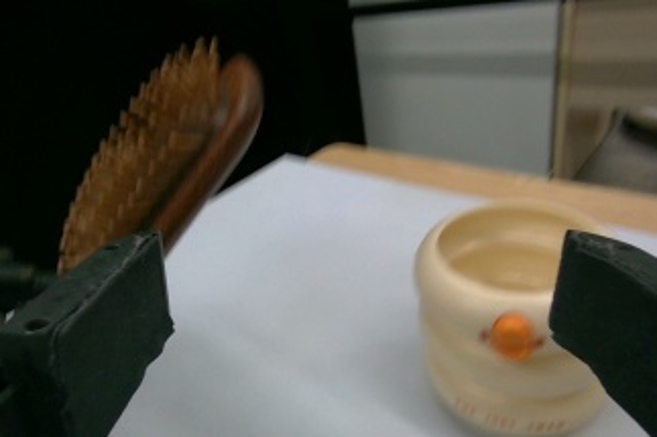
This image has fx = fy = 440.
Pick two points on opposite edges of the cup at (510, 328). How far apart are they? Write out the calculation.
Actual span: about 12.7 cm
Opposite edges: (510, 200), (510, 435)
Span in pixels = 435 - 200 = 235 px
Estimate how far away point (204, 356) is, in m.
0.341
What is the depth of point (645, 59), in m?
1.150
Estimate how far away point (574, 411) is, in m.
0.226
